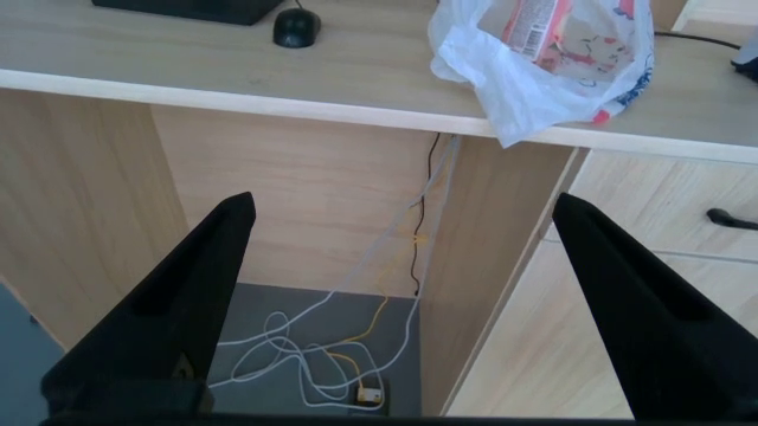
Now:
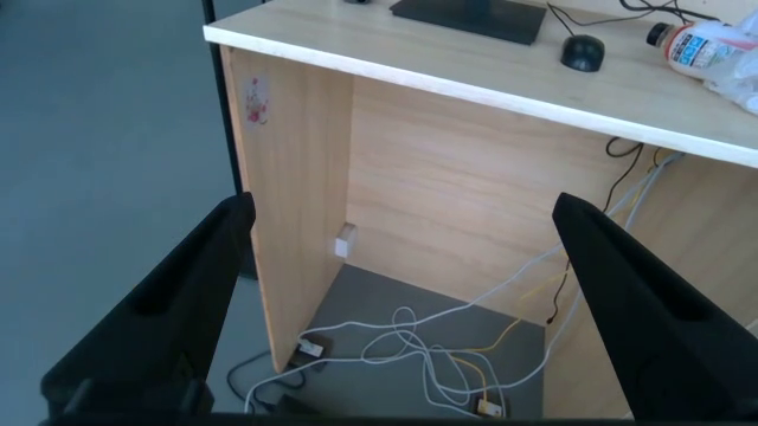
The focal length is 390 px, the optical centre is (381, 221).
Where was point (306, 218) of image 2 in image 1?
[112, 245]
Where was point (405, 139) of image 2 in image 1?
[220, 140]
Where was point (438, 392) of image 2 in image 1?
[316, 392]
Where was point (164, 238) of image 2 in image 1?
out of view
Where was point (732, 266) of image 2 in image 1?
[501, 219]
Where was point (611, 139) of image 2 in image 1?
hidden
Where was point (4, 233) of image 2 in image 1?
out of view
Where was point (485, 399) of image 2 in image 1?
[361, 386]
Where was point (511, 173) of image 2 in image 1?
[336, 158]
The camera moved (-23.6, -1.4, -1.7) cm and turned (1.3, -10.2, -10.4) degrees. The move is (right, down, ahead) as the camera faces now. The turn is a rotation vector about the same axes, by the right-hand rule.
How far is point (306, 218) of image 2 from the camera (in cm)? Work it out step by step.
Same point in image 1: (112, 245)
Lens distortion: small
Corrected for the turn = (112, 245) rotated by (-1.3, 10.2, 10.4) degrees = (203, 213)
Shift in x = 203 - 306 = -103 px
Pixels from centre = 203 - 381 = -178 px
Depth = (focal length × move right - pixels from centre × move ahead) / shift = (390 × (-23.6) - (-178) × (-1.7)) / (-103) = (-9204 - 302.6) / (-103) = -9506.6 / (-103) = 92.3 cm
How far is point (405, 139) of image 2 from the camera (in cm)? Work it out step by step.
Same point in image 1: (220, 140)
Lens distortion: small
Corrected for the turn = (220, 140) rotated by (-1.3, 10.2, 10.4) degrees = (312, 133)
Shift in x = 312 - 405 = -93 px
Pixels from centre = 312 - 381 = -69 px
Depth = (focal length × move right - pixels from centre × move ahead) / shift = (390 × (-23.6) - (-69) × (-1.7)) / (-93) = (-9204 - 117.3) / (-93) = -9321.3 / (-93) = 100.2 cm
